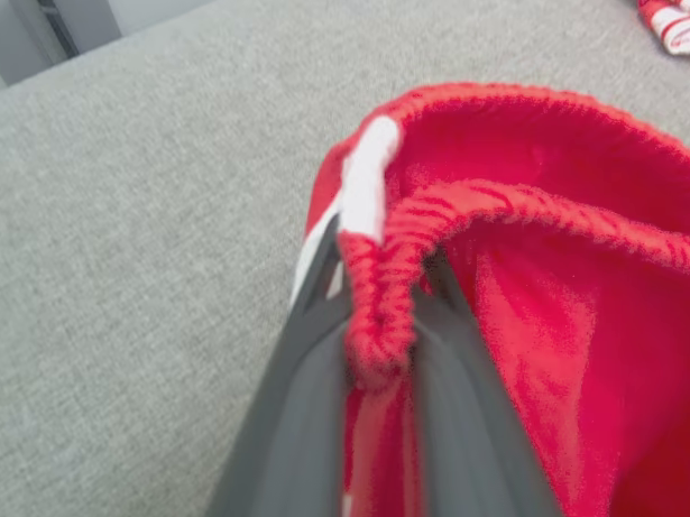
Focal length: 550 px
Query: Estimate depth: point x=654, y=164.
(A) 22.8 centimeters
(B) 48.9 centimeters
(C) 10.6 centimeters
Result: (C) 10.6 centimeters
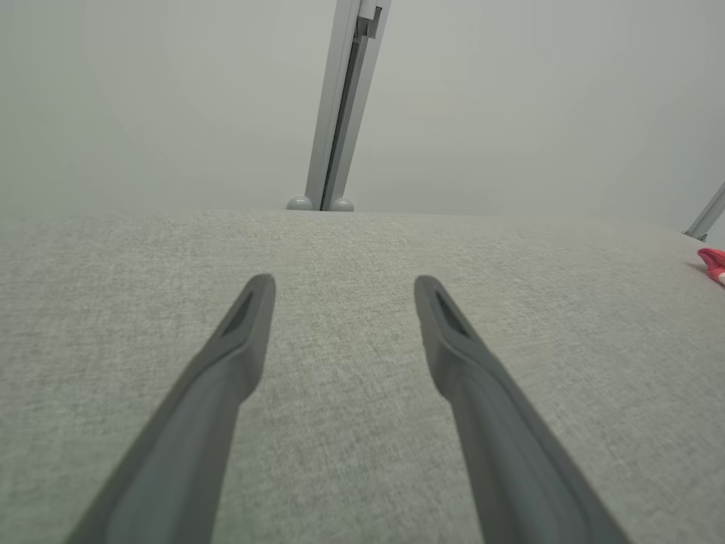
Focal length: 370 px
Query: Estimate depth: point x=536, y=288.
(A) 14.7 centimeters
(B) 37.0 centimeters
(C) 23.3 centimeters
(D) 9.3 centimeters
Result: (C) 23.3 centimeters
